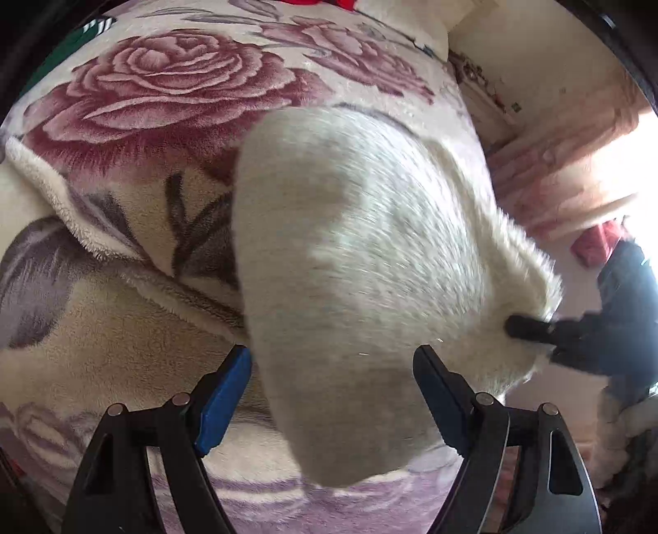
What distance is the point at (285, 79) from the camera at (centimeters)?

26

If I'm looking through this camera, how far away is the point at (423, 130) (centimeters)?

38

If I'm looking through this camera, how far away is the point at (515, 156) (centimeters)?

112

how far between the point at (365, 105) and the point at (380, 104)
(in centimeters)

4

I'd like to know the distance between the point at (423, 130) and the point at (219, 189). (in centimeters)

38

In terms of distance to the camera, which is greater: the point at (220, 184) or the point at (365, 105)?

point at (365, 105)

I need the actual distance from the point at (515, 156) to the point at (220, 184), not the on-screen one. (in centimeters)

168

